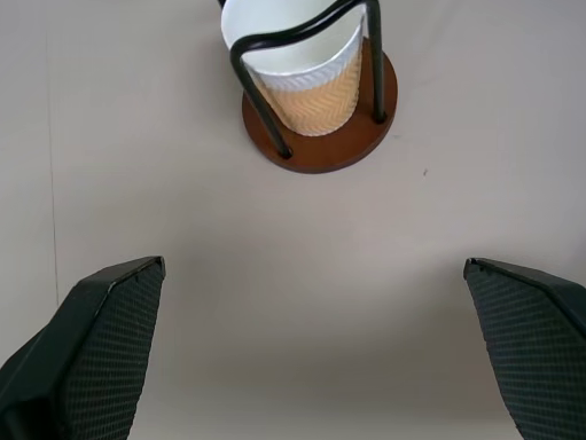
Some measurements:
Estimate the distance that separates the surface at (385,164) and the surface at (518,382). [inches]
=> 8.5 in.
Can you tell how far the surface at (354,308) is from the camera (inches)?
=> 10.8 in.
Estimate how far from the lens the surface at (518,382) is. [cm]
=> 8.5 cm.
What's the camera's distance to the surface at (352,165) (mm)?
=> 293 mm.
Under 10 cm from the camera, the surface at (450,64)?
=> No.
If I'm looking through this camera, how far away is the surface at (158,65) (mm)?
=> 335 mm.
